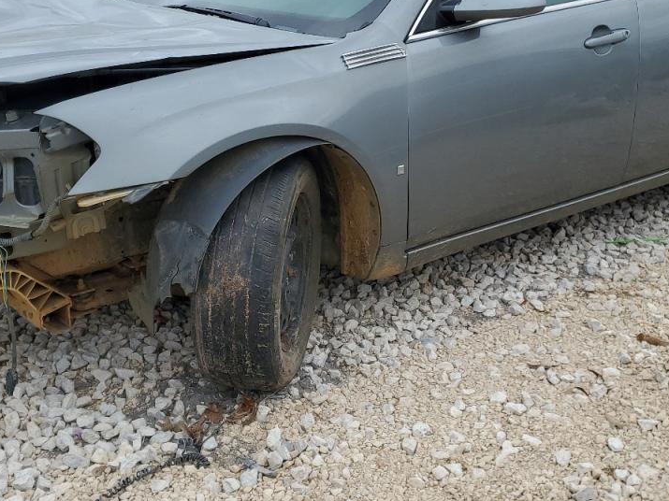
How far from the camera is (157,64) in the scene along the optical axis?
9.03 ft

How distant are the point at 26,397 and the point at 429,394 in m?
1.33

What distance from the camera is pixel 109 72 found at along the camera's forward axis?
269cm

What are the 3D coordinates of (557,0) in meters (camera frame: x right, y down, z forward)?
(0.85, -0.95, 3.60)

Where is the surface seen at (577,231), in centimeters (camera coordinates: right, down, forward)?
(115, -9, 458)

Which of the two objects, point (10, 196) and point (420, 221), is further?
point (420, 221)

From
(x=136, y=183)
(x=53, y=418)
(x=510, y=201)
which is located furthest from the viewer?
(x=510, y=201)

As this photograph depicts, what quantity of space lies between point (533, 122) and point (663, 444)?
47.4 inches

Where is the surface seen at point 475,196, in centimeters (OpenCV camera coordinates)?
(51, -20, 346)

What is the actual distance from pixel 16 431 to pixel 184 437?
52cm

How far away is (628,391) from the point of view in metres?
3.28

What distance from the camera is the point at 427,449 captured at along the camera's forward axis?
2944mm

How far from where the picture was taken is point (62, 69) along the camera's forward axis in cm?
255

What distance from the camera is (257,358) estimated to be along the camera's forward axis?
293 centimetres

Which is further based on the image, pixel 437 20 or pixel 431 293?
pixel 431 293

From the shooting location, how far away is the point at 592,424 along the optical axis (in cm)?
308

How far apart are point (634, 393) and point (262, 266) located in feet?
4.45

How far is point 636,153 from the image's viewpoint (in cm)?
401

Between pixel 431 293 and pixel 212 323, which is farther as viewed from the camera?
pixel 431 293

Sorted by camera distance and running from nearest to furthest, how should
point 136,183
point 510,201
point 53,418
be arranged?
point 136,183
point 53,418
point 510,201

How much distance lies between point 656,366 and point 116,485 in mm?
1893

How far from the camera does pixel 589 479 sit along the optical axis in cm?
280

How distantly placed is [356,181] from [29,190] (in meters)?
1.07
